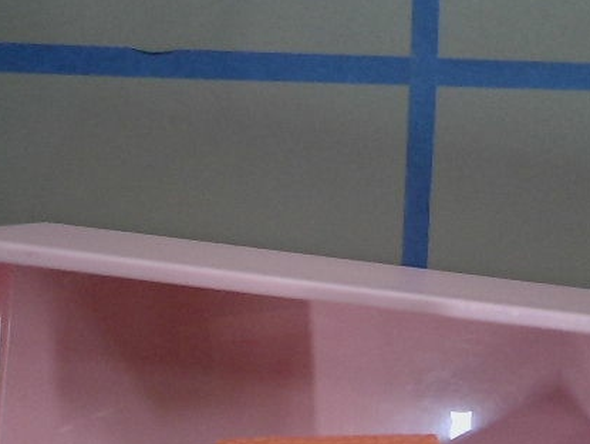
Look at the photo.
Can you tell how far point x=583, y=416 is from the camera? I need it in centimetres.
25.3

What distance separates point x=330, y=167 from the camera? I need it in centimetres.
23.6

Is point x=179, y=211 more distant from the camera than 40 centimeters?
No.

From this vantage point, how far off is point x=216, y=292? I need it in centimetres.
23.5

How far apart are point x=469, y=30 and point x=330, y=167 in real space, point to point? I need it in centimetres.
6.8

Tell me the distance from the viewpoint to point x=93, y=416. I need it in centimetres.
23.5

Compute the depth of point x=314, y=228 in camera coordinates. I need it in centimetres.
23.8

